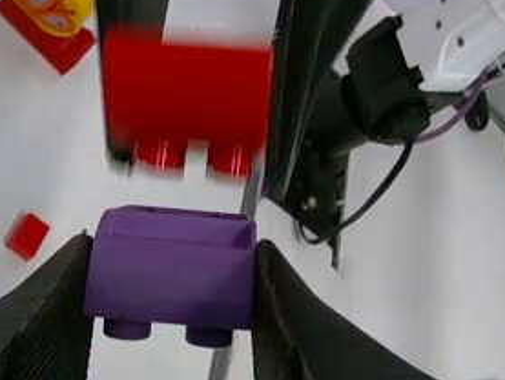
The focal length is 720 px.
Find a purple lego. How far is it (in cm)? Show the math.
Position in the image: (163, 263)
Endpoints: (166, 323), (176, 210)
Apparent span = sqrt((176 - 166)**2 + (323 - 210)**2) = 113 px
True span ~ 2.1 cm
Depth = focal length * true span / apparent span = 720 * 2.1 / 113 = 13.4 cm
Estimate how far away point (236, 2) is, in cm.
67.7
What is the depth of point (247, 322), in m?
0.131
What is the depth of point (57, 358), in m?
0.107
